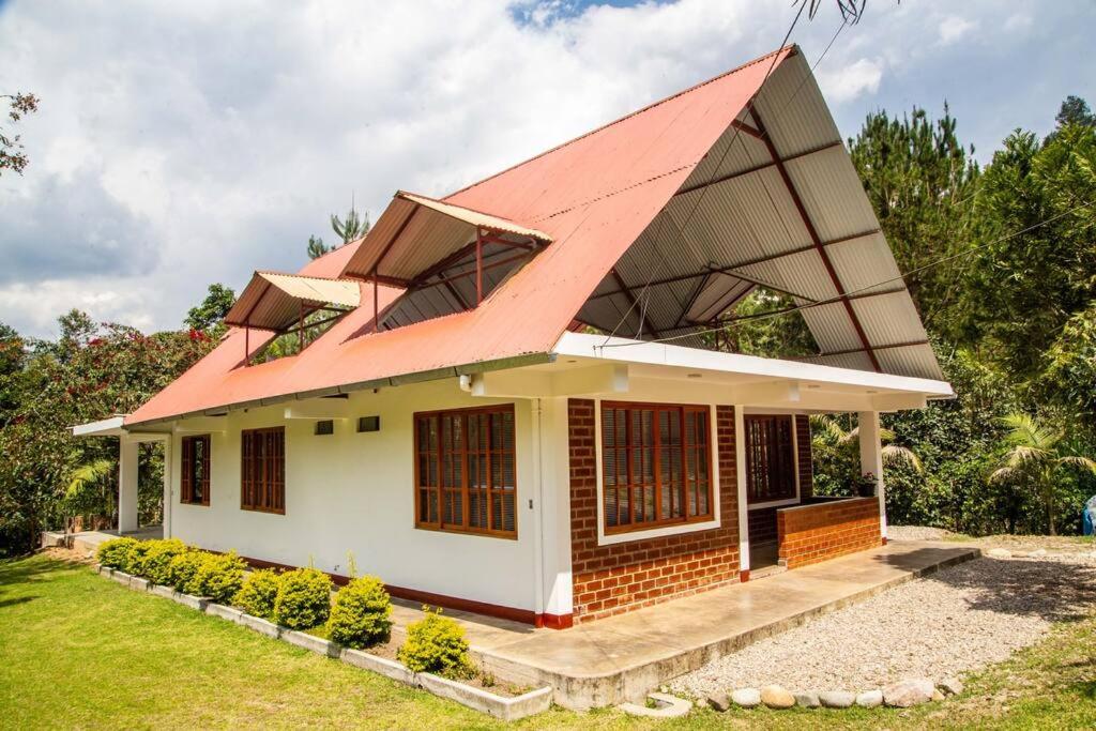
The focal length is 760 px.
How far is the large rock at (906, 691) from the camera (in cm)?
543.0
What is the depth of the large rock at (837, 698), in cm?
546.1
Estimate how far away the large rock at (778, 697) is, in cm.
552.3
